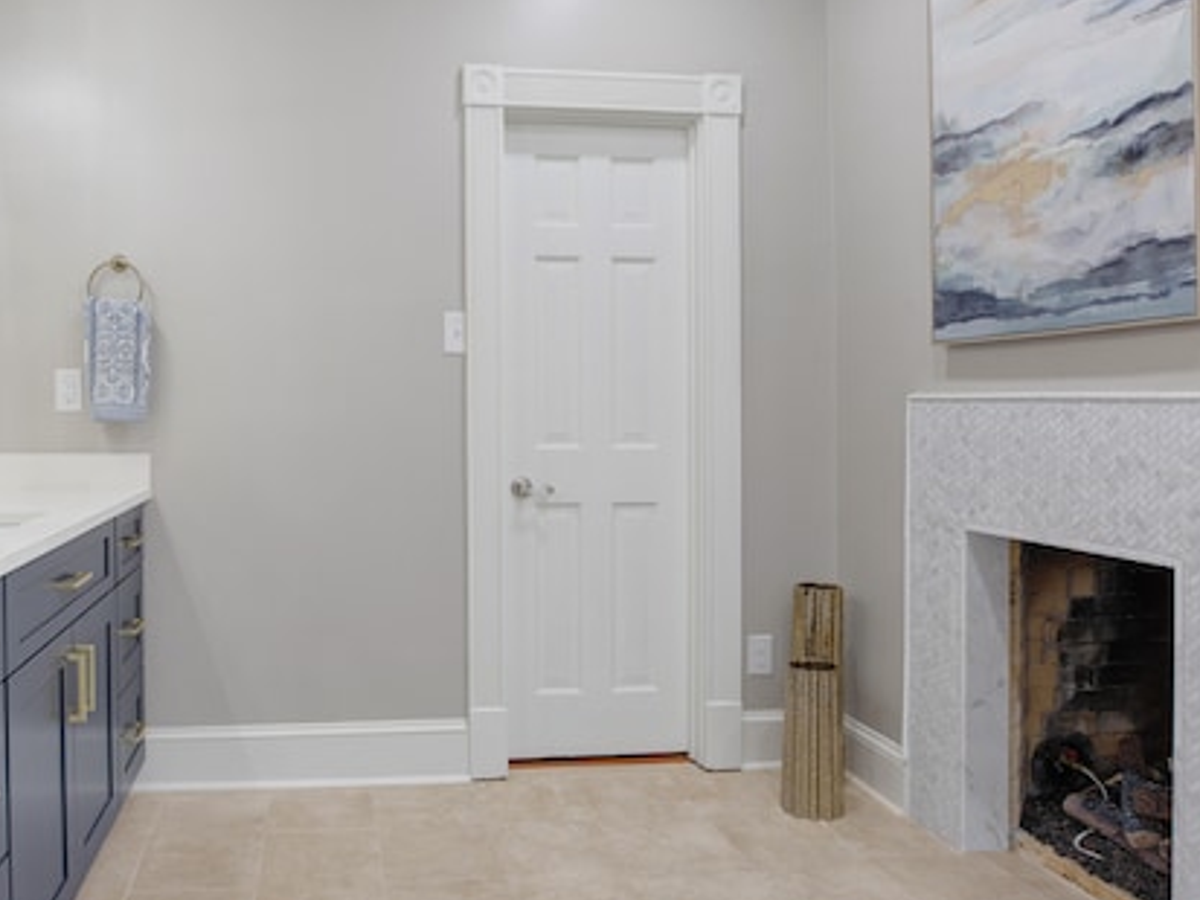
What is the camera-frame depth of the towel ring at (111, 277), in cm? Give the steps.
Edge pixels: (84, 288), (148, 287)
Physical size across the view ≈ 17.8 cm
Size in the image = √((148 - 84)² + (288 - 287)²) = 64 px
Focal length ≈ 1220 px
Distance from the camera = focal length × physical size / size in the image = 1220 × 17.8 / 64 = 339.3 cm
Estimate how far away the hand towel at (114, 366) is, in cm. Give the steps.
Edge pixels: (119, 297), (117, 422)
Physical size across the view ≈ 33.5 cm
Size in the image = √((119 - 117)² + (422 - 297)²) = 125 px
Distance from the camera = focal length × physical size / size in the image = 1220 × 33.5 / 125 = 327.0 cm
